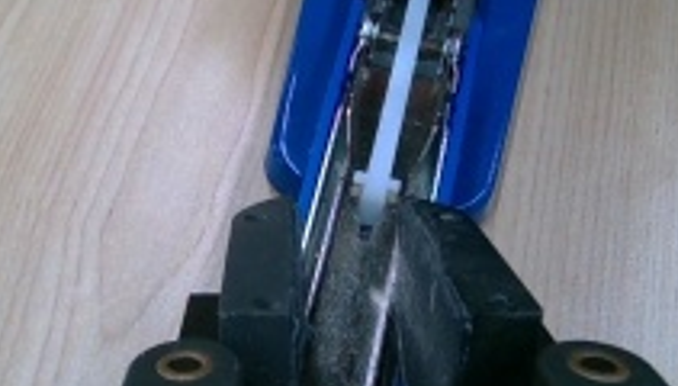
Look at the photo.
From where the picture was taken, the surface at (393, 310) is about 9.9 cm away.
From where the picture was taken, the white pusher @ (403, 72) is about 11.9 cm away.
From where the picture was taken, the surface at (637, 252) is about 15.6 cm away.
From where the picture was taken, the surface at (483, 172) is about 15.0 cm away.
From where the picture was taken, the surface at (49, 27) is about 17.2 cm away.
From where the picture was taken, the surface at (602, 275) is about 15.3 cm away.
